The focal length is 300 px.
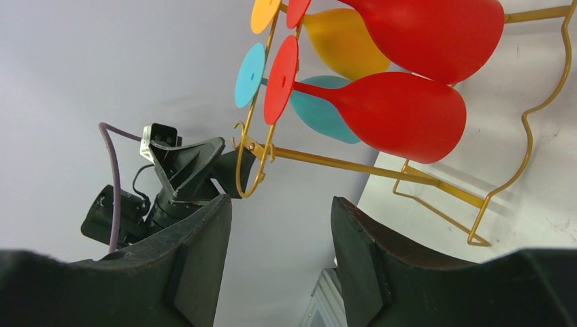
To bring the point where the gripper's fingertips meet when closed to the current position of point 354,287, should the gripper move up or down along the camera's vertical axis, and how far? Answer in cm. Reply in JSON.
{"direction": "down", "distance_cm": 2.3}

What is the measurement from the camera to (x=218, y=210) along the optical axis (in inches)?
4.59

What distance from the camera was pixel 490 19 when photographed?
23.7 centimetres

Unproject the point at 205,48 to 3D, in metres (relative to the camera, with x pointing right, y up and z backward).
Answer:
(-0.132, 0.189, -0.483)

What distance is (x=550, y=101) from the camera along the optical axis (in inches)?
13.85

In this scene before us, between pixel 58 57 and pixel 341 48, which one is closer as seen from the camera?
pixel 341 48

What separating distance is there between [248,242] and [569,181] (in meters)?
0.535

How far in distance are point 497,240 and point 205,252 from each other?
1.372 feet

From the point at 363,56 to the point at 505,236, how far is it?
29.0 centimetres

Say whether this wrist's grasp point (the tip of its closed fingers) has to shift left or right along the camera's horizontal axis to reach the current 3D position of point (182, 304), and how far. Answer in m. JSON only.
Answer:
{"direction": "left", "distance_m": 0.024}

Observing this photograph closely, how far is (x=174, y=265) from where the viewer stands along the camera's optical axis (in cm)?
7.2

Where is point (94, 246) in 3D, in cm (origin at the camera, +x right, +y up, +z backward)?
(-36.2, -15.7, -55.1)

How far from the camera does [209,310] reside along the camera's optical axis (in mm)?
105

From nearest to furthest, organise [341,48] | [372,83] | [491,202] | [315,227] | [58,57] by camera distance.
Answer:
[372,83] → [341,48] → [491,202] → [58,57] → [315,227]

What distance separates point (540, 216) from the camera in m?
0.341

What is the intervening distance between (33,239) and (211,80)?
422 millimetres

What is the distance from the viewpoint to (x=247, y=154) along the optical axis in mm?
349

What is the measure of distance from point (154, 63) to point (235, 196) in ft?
0.886

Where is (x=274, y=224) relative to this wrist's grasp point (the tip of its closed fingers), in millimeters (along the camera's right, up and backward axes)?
(-23, -116, -499)

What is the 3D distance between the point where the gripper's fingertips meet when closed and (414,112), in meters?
0.162

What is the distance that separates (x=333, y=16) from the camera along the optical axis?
0.341m

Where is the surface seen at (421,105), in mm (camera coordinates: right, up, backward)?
(114, 49, -248)

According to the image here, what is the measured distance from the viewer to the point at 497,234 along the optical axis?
0.382 meters

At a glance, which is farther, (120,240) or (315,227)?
(315,227)

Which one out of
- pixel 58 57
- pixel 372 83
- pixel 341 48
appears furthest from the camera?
pixel 58 57

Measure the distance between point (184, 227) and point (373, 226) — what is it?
0.207 ft

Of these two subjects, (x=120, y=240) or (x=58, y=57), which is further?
(x=58, y=57)
